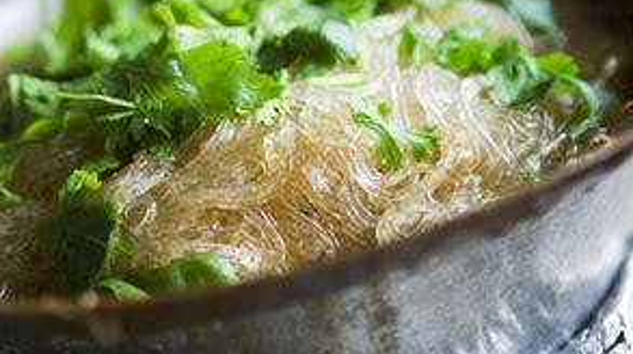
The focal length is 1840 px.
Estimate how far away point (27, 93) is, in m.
0.440
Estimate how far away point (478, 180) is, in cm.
39.5
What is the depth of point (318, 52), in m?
0.409
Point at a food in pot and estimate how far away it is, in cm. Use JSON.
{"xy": [243, 121], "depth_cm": 39.5}
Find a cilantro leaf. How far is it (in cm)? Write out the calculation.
Location: (83, 229)
Opposite edges: (78, 290), (85, 171)
Span in the image = √((85 - 78)² + (290 - 171)²) = 119 px
Real span ≈ 2.5 cm
Depth = focal length × real span / span in the image = 1840 × 2.5 / 119 = 38.7 cm
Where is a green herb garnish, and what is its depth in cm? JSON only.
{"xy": [221, 74], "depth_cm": 39.5}
